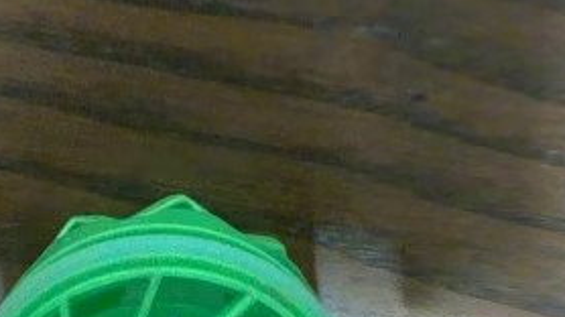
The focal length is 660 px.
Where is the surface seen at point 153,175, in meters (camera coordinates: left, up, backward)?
(0.020, -0.003, -0.100)

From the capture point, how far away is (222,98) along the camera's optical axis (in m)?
0.10

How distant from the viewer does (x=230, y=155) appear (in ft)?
0.33

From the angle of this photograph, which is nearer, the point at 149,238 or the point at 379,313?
the point at 149,238

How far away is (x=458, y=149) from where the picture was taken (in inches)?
4.27

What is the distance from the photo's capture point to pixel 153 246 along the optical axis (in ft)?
0.26

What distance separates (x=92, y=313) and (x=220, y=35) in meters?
0.04

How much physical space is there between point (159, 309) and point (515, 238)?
62 millimetres

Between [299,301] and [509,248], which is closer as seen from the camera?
[299,301]

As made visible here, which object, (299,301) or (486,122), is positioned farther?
(486,122)

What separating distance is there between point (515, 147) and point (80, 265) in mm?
69

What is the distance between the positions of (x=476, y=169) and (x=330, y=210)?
0.02 m

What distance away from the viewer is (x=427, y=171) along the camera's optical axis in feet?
0.35

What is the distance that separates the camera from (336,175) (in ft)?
0.35

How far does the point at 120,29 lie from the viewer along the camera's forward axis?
0.309ft

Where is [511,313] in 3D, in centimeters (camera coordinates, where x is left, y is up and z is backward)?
(-3.6, -2.5, -11.7)

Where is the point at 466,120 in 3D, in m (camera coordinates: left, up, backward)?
(-0.027, 0.006, -0.108)

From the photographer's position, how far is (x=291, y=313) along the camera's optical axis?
0.271ft

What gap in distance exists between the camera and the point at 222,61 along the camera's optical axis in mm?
98

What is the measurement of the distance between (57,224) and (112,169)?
12 millimetres
